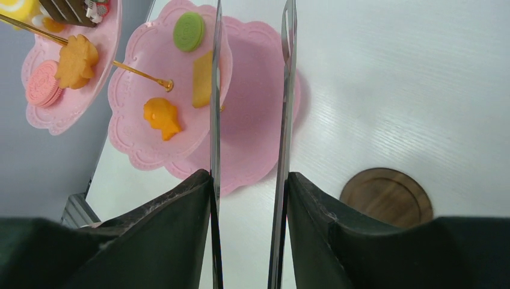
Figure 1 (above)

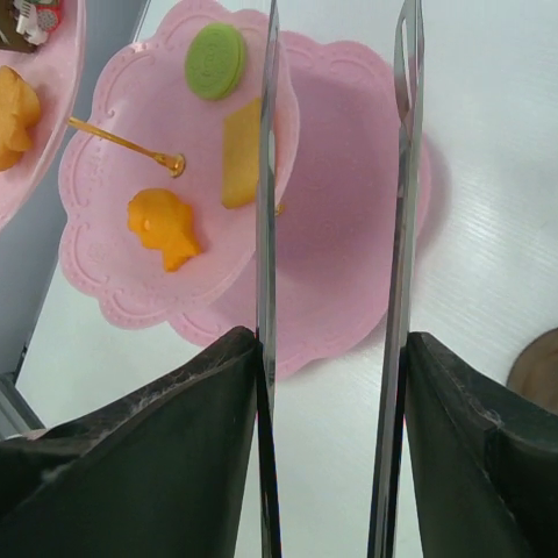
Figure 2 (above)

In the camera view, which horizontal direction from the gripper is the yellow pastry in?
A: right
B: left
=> B
